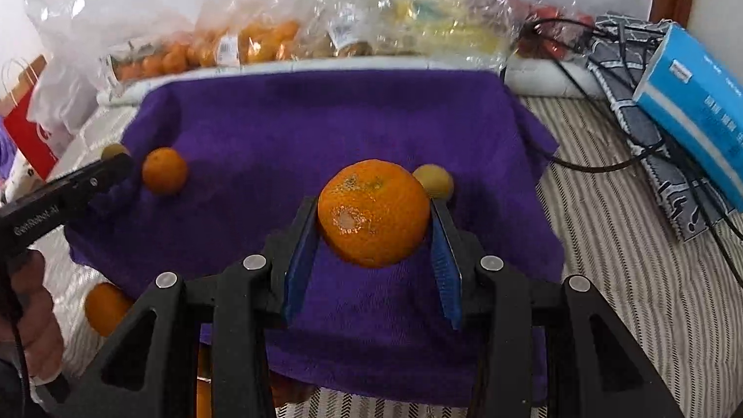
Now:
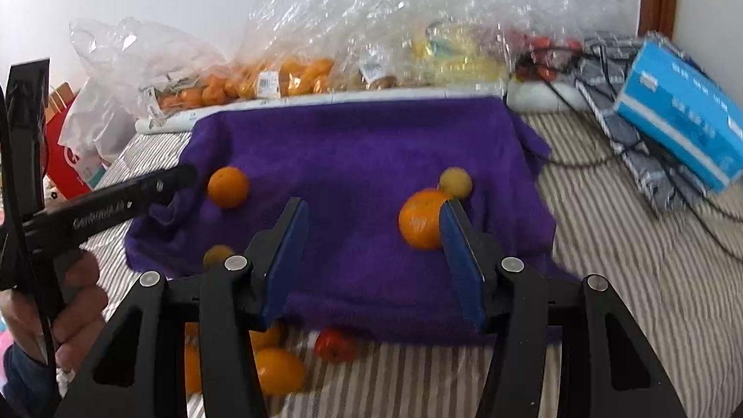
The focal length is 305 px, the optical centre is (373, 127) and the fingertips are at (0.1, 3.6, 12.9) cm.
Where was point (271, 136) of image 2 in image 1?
[221, 111]
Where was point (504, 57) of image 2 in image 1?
[505, 21]
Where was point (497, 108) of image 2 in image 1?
[493, 87]
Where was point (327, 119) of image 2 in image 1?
[285, 92]
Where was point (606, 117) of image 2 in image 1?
[623, 109]
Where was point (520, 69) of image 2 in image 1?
[522, 42]
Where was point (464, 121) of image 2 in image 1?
[451, 101]
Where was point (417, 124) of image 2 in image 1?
[392, 101]
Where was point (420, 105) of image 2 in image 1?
[397, 79]
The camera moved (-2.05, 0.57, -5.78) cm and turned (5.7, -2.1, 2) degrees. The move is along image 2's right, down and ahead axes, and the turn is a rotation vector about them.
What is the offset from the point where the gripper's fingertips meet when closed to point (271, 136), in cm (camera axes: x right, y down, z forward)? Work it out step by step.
Match in image 1: (221, 111)
Lens distortion: too large to triangulate
Estimated depth ≈ 33.1 cm
Right of the camera ≈ -11.5 cm
Down from the camera ≈ 1.0 cm
Offset = (right, down, depth) - fingertips = (-11.5, 1.0, 33.1) - (0.1, 3.6, 12.9) = (-11.6, -2.6, 20.2) cm
Between the fingers? no
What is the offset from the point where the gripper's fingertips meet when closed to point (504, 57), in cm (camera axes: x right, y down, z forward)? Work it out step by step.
Match in image 1: (505, 21)
Lens distortion: too large to triangulate
Estimated depth ≈ 28.4 cm
Right of the camera ≈ 13.4 cm
Down from the camera ≈ -7.2 cm
Offset = (right, down, depth) - fingertips = (13.4, -7.2, 28.4) - (0.1, 3.6, 12.9) = (13.3, -10.8, 15.5) cm
Between the fingers? no
